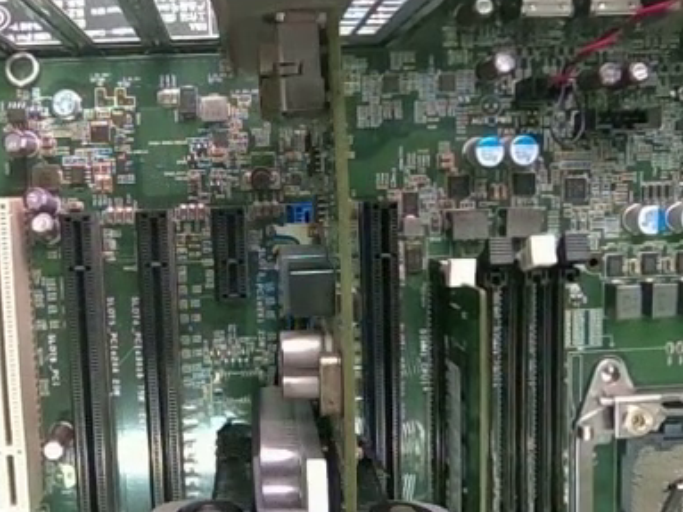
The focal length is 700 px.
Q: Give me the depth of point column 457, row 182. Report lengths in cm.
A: 20 centimeters
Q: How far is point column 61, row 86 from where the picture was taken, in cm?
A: 18 centimeters
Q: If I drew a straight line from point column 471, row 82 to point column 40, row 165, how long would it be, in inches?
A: 5 inches
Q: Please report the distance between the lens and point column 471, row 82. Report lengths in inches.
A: 8 inches
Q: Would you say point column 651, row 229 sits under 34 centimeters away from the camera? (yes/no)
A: yes
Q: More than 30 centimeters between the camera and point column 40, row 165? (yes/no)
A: no
